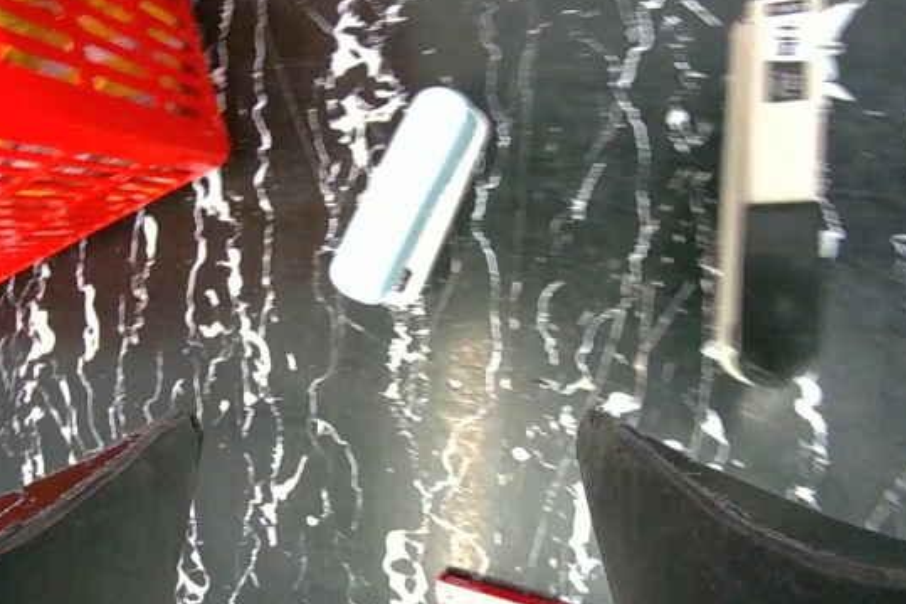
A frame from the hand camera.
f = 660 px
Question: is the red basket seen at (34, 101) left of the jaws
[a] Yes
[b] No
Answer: a

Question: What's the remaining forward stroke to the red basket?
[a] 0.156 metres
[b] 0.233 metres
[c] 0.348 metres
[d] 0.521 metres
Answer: a

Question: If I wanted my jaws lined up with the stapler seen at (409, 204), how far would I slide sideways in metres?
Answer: 0.007 metres to the right

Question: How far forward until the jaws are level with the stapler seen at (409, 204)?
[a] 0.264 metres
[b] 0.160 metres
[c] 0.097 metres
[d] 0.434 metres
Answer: b

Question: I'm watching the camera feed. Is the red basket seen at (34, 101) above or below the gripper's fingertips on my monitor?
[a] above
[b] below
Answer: a

